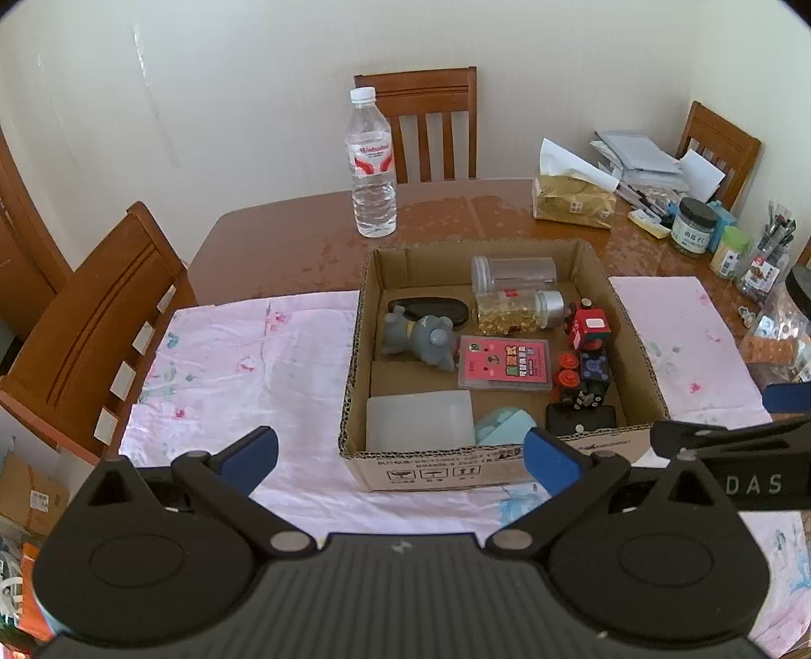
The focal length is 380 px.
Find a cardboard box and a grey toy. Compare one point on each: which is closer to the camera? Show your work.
Cardboard box: pixel (437, 268), depth ≈ 42.2 cm
Grey toy: pixel (429, 337), depth ≈ 33.4 cm
Compare the depths: 33.4 < 42.2
Closer to the camera: grey toy
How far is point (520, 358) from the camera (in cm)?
33.9
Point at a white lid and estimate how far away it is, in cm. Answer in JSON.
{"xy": [361, 95], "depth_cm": 40.0}
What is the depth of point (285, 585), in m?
0.047
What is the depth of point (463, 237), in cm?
52.7
